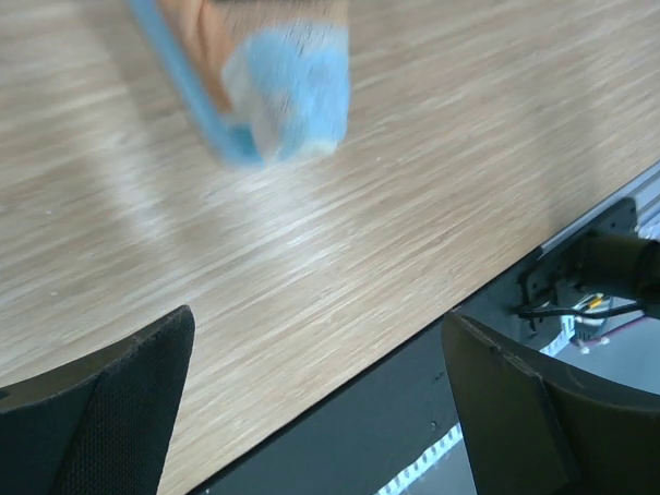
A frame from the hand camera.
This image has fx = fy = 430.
- What is the remaining forward travel for the fingers to reach the towel at pixel [268, 59]? (Unit: m) Reply in plain English.
- About 0.099 m, forward only.
- What side-to-side motion aligns the claw with the towel at pixel [268, 59]? (Unit: m) Reply in plain English.
- That's 0.022 m to the left.
